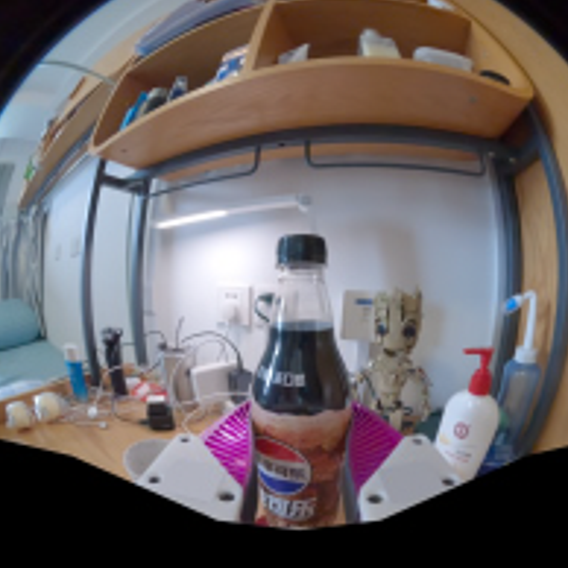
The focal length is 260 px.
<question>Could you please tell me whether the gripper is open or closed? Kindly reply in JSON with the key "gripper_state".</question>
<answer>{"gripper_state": "open"}</answer>
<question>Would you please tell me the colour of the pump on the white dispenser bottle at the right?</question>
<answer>It is red.</answer>
<question>The Groot figurine at pixel [399, 346] and the Pepsi bottle at pixel [300, 382]: which one is nearer to the camera? Use a full sentence.</question>
<answer>Of the two, the Groot figurine at pixel [399, 346] and the Pepsi bottle at pixel [300, 382], the one nearest the camera is the Pepsi bottle.</answer>
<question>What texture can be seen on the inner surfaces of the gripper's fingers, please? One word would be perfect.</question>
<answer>Ridged</answer>
<question>Give me the range from the camera to the red label at pixel [461, 431]. Report lengths in centimeters. No need to be exact. Use a full sentence.</question>
<answer>The red label at pixel [461, 431] lies at roughly 20 centimeters from the camera.</answer>
